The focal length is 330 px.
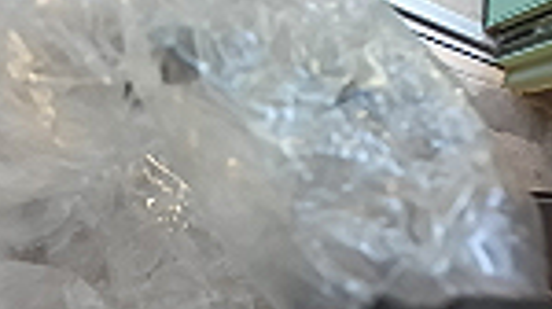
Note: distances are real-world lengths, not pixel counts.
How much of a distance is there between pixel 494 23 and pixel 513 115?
0.32 meters

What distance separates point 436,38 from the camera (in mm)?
1019

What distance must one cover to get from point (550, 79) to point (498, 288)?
126.0cm

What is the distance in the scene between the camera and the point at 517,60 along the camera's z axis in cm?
108.2

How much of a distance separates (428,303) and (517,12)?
1.27 metres

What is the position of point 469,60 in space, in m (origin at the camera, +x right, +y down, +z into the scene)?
(0.618, -0.301, 1.071)

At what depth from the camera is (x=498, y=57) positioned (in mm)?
1114

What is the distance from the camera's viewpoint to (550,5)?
0.97 meters

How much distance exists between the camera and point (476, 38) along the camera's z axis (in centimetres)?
108.5

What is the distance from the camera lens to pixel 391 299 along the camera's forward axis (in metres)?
0.08

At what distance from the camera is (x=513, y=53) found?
1.08 metres

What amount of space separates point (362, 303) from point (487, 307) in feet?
0.09

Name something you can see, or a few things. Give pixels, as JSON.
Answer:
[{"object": "trash bag", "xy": [241, 163]}]

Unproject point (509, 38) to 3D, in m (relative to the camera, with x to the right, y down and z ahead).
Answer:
(0.769, -0.382, 1.101)

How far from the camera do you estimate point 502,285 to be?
89 mm
